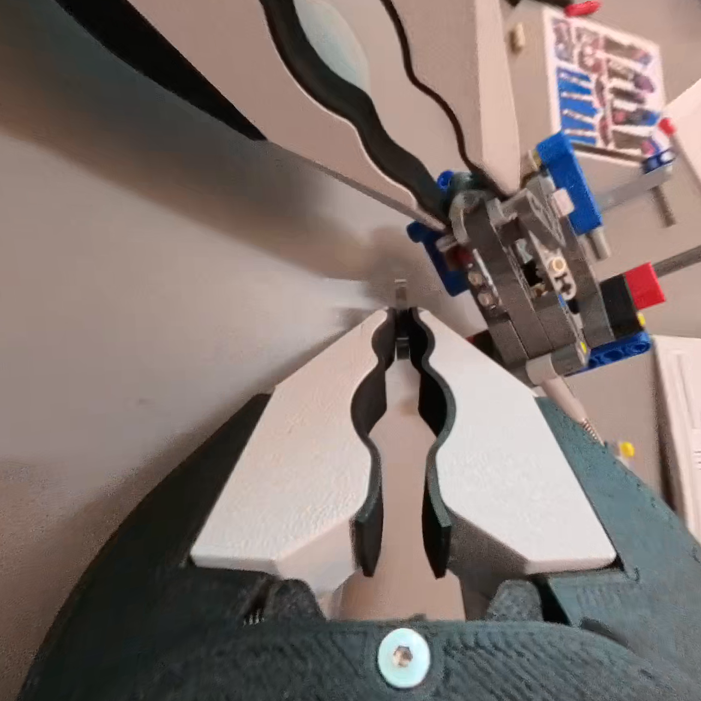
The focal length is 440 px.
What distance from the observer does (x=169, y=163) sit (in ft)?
0.55

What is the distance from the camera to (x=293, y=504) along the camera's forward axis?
2.87 inches

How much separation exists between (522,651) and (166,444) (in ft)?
0.44

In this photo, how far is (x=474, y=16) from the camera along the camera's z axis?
0.294ft

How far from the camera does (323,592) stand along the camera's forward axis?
74 mm

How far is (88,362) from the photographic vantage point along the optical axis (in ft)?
0.50

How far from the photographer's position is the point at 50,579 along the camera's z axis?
145 millimetres

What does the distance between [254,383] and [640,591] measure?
0.13 meters

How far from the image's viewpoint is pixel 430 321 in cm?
12.1

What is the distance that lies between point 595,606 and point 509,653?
0.02 m

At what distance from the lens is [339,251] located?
0.18 metres

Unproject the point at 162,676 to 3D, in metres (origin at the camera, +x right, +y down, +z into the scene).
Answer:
(-0.020, 0.036, 0.051)

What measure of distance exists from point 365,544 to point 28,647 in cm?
12.9

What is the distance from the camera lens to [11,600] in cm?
14.2

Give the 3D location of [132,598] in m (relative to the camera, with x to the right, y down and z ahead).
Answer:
(-0.028, 0.033, 0.063)

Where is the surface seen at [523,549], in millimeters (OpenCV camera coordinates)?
(26, 29, 62)
